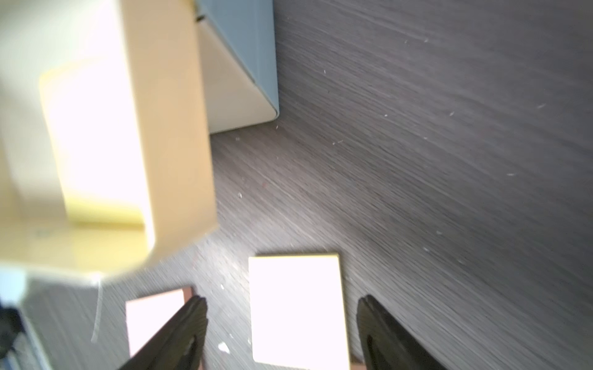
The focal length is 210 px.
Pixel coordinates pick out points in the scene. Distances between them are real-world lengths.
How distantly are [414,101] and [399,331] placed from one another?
15.8 centimetres

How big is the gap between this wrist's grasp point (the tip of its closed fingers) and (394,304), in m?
0.102

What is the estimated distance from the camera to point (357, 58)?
183 mm

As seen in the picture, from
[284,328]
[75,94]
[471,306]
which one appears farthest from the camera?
[284,328]

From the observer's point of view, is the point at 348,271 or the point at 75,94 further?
the point at 348,271

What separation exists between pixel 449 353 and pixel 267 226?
15.5cm

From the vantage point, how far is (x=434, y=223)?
0.495ft

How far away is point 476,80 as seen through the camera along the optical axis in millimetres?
153

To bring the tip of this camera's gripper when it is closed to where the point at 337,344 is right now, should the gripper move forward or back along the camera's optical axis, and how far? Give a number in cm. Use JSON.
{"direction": "forward", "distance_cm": 6.1}

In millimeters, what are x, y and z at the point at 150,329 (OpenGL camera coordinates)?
(-140, -138, -213)

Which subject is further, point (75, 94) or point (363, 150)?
point (363, 150)

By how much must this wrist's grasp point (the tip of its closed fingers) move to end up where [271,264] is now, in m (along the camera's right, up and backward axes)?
(-0.014, -0.012, -0.084)

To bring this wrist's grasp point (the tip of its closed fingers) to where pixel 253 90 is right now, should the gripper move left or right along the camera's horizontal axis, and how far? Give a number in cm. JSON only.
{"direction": "left", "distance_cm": 2.5}

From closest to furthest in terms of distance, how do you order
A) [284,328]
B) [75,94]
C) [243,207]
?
[75,94], [284,328], [243,207]

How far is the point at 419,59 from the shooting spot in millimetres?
167

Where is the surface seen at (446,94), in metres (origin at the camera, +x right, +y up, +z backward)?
(0.121, 0.065, -0.158)

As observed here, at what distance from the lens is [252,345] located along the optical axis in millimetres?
185

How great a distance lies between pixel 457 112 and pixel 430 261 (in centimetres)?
10.5

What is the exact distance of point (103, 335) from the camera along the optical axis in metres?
0.242

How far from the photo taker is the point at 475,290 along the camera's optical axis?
0.139 m

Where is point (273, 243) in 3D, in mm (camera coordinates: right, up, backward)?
(-13, -48, -188)

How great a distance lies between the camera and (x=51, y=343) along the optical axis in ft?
0.876

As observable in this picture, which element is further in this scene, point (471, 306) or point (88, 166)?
point (471, 306)

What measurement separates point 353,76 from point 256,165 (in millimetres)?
115

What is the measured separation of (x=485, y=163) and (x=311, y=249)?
0.139 metres

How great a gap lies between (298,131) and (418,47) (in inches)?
4.52

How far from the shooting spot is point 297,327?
0.548 feet
